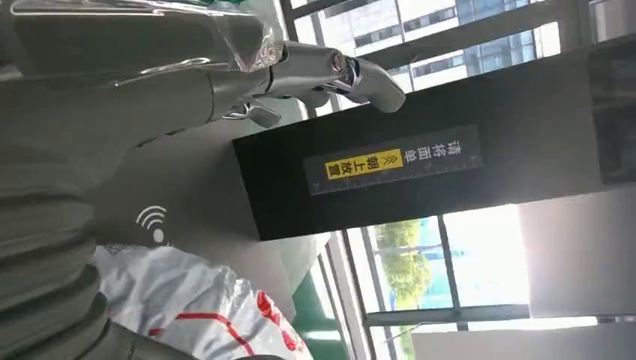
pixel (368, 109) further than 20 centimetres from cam yep
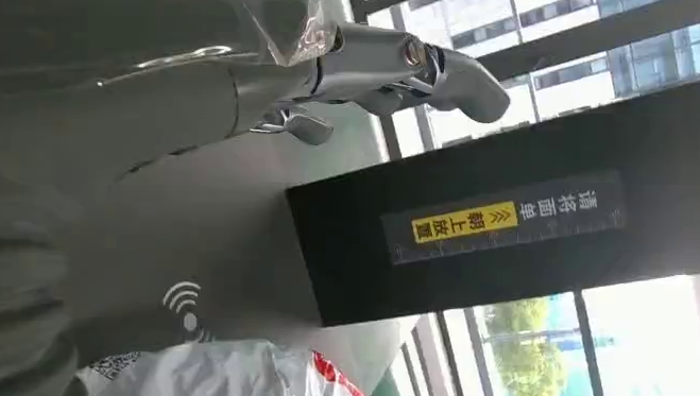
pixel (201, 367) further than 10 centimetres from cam yep
